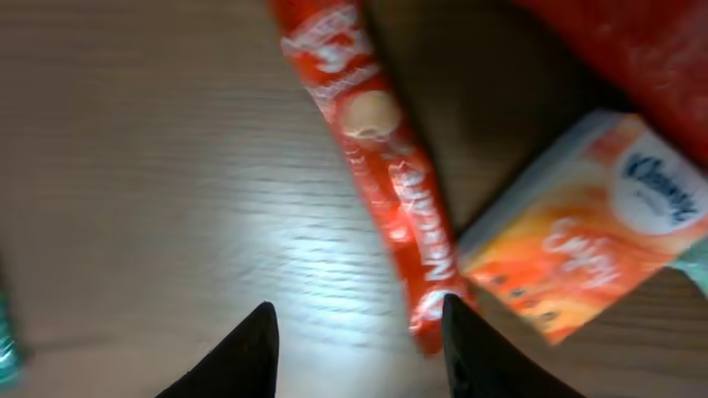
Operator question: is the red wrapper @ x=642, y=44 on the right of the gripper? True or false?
True
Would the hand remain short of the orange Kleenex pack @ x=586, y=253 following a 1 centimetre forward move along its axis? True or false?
True
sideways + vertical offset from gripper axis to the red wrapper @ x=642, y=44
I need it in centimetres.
8.3 centimetres right and 6.9 centimetres up
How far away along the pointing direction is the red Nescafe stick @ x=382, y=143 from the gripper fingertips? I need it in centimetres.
5.4 centimetres
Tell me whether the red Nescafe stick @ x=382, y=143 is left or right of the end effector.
Right
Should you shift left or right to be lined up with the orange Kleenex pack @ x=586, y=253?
Right
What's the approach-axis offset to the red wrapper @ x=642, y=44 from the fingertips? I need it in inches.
1.6 inches
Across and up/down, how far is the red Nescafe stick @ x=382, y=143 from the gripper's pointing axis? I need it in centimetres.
1.1 centimetres right and 3.5 centimetres up
